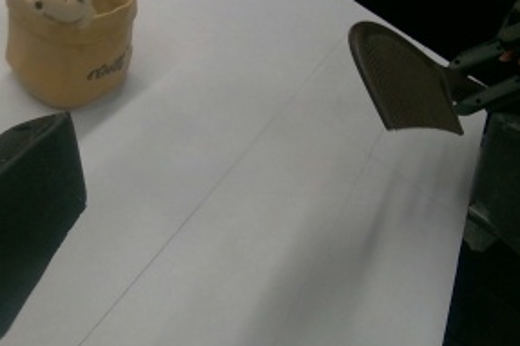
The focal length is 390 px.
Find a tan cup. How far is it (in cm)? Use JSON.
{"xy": [67, 60], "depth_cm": 25.1}
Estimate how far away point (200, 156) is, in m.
0.304
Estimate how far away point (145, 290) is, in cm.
23.6
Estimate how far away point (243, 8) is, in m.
0.435
